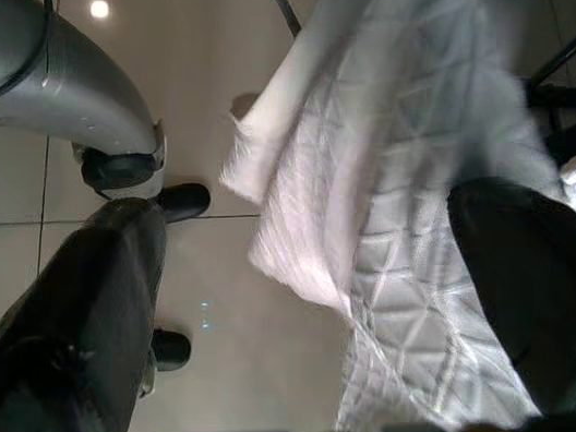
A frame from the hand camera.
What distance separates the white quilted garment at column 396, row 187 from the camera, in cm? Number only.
11.6
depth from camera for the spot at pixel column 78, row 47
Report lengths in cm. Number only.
30.5
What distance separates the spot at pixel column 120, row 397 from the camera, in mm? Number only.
72
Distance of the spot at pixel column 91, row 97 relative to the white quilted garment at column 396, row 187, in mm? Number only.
287
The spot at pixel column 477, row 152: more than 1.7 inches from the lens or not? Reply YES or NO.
YES
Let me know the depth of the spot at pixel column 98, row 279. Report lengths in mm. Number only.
67
